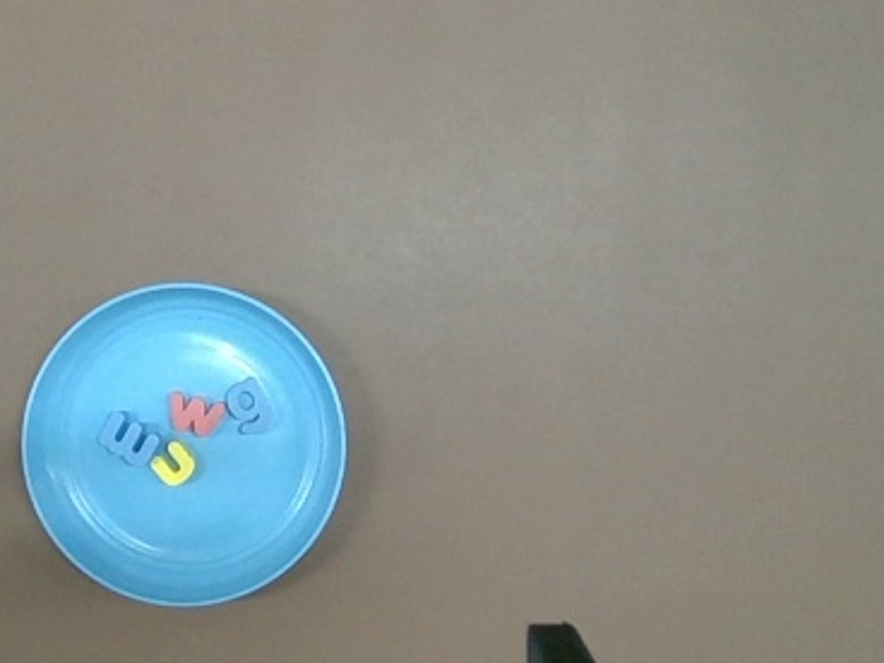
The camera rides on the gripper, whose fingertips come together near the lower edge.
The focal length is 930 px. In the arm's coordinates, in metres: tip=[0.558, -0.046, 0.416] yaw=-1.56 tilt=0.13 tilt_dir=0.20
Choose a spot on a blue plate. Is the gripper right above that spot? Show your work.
Blue plate: pixel (176, 375)
Going straight down, the gripper lands at: (312, 406)
Offset right in the picture ≈ -0.085 m
Offset up in the picture ≈ 0.019 m
Picture right, in the arm's axes = (cos(yaw), sin(yaw)) = (cos(-1.56), sin(-1.56)) = (0.011, -1.000)
Picture up, in the arm's axes = (-sin(yaw), cos(yaw)) = (1.000, 0.011)
Move = offset right × picture right + offset up × picture up = -0.085 × (0.011, -1.000) + 0.019 × (1.000, 0.011) = (0.018, 0.085) m
Target = tip + move = (0.558, -0.046) + (0.018, 0.085) = (0.576, 0.039) m
Length of the move = √(0.018² + 0.085²) = 0.087 m
Lined up (within 0.02 m)? 0.087 ≥ 0.02, so no
